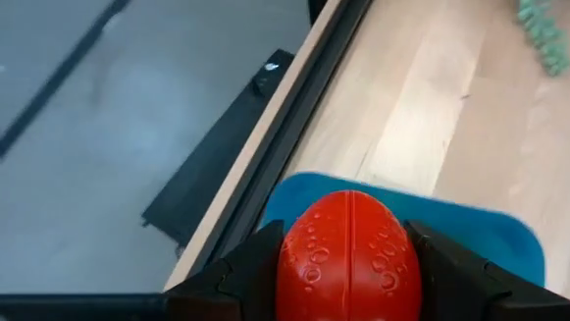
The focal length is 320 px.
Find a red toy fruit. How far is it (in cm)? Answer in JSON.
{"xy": [349, 297], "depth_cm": 7.2}
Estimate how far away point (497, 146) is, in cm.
22.8
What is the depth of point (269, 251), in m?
0.08
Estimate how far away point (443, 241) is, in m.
0.08
